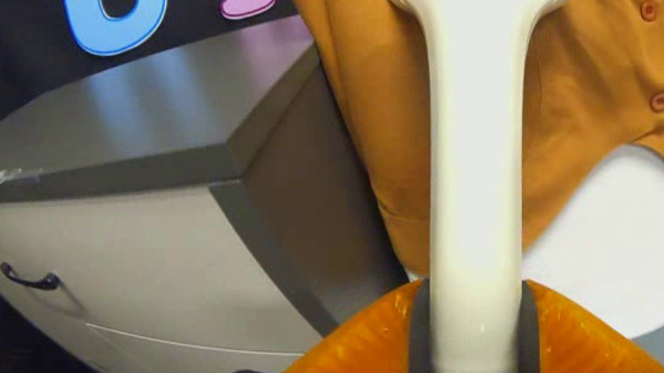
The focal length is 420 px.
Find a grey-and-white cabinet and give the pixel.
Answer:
(165,197)

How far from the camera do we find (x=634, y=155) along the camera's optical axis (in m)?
0.258

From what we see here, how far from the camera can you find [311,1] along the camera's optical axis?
0.264 meters

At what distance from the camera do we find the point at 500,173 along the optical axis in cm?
13.1

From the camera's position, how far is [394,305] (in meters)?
0.134

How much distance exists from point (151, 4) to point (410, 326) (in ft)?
2.951

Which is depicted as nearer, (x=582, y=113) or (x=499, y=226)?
(x=499, y=226)

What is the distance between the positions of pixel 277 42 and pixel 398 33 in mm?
106

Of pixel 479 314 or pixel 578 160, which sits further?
pixel 578 160

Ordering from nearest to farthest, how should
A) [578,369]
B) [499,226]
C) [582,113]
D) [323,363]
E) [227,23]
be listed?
[578,369] → [323,363] → [499,226] → [582,113] → [227,23]

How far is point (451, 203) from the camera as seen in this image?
135 mm

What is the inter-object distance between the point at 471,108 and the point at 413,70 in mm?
127

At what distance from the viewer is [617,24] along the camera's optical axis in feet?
0.664

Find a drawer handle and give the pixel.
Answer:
[29,277]

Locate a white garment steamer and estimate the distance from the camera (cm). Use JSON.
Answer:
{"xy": [476, 149], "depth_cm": 13.4}

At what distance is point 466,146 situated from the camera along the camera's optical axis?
0.135 meters

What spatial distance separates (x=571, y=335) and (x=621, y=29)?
23.4cm

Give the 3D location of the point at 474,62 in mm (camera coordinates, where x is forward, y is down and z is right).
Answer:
(140, -52, 51)

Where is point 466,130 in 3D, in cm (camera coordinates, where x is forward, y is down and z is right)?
(13.6, -2.2, 4.6)

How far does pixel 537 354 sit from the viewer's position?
9.2 cm
